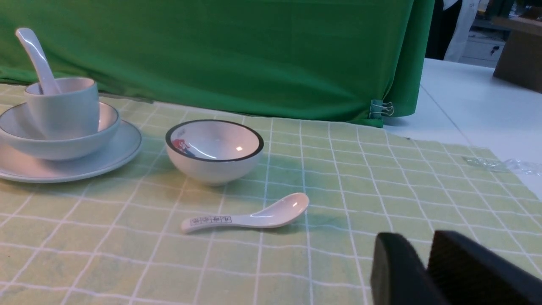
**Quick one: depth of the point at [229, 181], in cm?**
Depth: 44.4 centimetres.

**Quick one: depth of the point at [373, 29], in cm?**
Depth: 60.6 centimetres.

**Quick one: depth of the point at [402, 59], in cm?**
Depth: 64.1 centimetres.

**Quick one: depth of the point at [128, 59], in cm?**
Depth: 66.7 centimetres.

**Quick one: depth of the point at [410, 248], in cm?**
Depth: 10.6 centimetres.

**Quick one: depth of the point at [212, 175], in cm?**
Depth: 40.1 centimetres.

